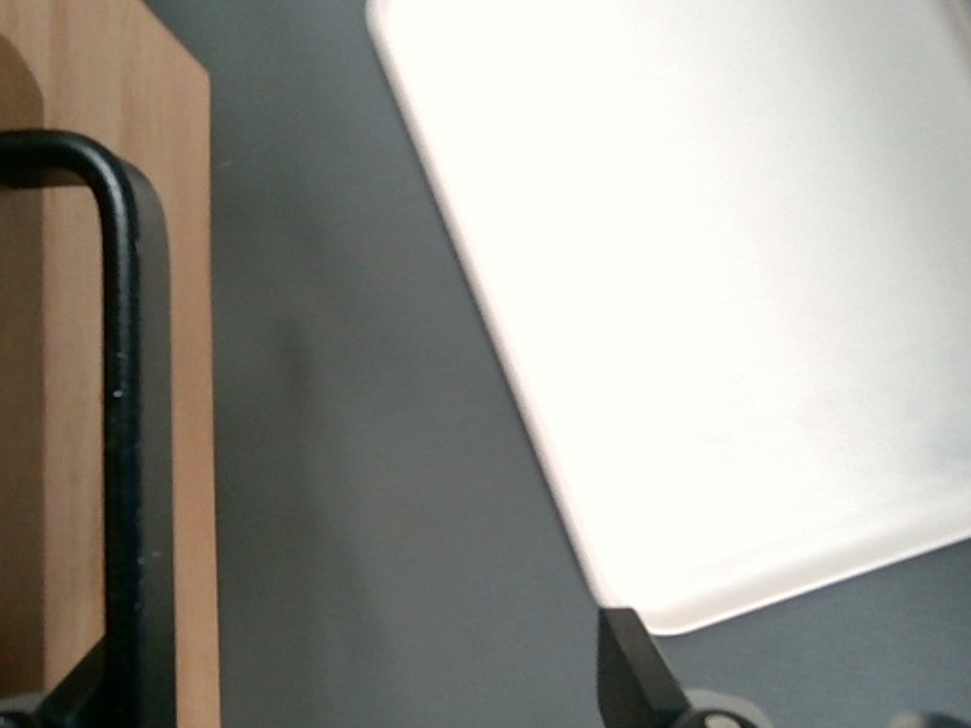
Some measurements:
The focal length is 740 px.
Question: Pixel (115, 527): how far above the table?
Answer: 0.274 metres

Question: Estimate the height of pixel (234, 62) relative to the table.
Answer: 0.000 metres

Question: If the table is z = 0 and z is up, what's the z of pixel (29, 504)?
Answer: 0.250 metres

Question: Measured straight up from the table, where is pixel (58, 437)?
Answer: 0.238 metres

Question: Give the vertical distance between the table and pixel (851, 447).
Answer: 0.000 metres

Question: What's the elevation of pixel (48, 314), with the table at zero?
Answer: 0.238 metres

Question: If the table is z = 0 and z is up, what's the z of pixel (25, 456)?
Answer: 0.250 metres

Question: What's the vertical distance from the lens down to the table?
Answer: 0.384 metres

